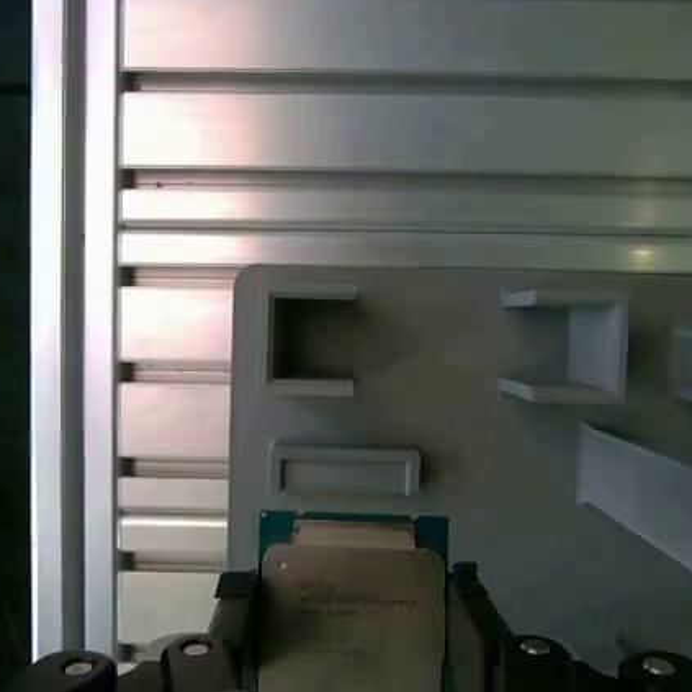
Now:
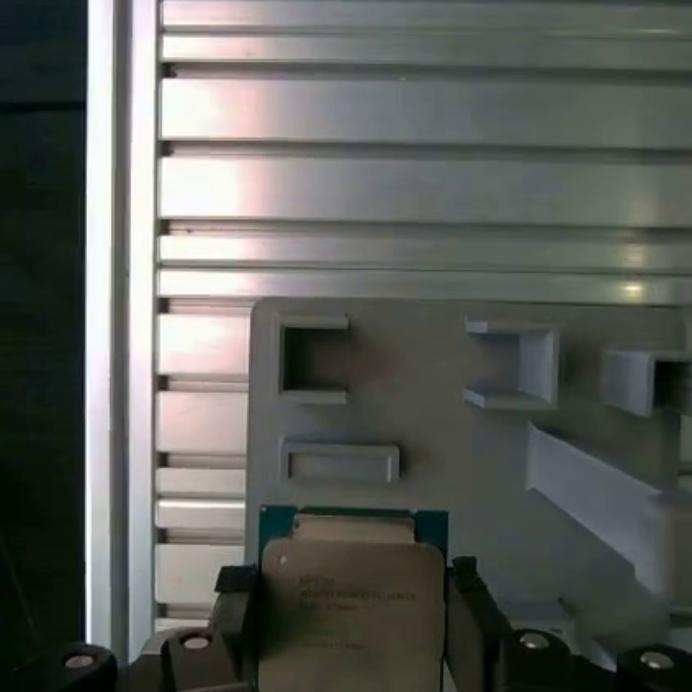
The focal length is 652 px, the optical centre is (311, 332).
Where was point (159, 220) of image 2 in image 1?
[121, 170]
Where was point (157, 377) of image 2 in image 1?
[120, 364]
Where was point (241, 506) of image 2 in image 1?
[221, 524]
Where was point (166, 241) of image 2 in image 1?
[129, 196]
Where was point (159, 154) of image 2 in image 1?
[121, 89]
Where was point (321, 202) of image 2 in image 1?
[321, 147]
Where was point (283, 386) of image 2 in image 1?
[274, 375]
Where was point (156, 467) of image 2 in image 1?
[118, 476]
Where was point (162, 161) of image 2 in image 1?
[125, 97]
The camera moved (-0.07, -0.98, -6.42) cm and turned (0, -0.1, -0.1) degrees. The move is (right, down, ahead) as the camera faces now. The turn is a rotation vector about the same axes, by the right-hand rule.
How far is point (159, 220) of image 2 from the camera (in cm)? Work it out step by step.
In image 1: (121, 170)
Lens distortion: small
Without the rotation = (121, 170) rotated by (0, 0.1, 0.1) degrees = (123, 170)
Shift in y = 170 - 220 = -50 px
Pixels from centre = 170 - 332 = -162 px
Depth = (focal length * move down - pixels from centre * move ahead) / shift = (652 * (-0.98) - (-162) * (-6.42)) / (-50) = (-638.96 - 1040.04) / (-50) = -1679 / (-50) = 33.6 cm
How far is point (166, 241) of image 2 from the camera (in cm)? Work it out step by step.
In image 1: (129, 196)
Lens distortion: small
Without the rotation = (129, 196) rotated by (0, 0.1, 0.1) degrees = (130, 196)
Shift in y = 196 - 241 = -45 px
Pixels from centre = 196 - 332 = -136 px
Depth = (focal length * move down - pixels from centre * move ahead) / shift = (652 * (-0.98) - (-136) * (-6.42)) / (-45) = (-638.96 - 873.12) / (-45) = -1512.08 / (-45) = 33.6 cm
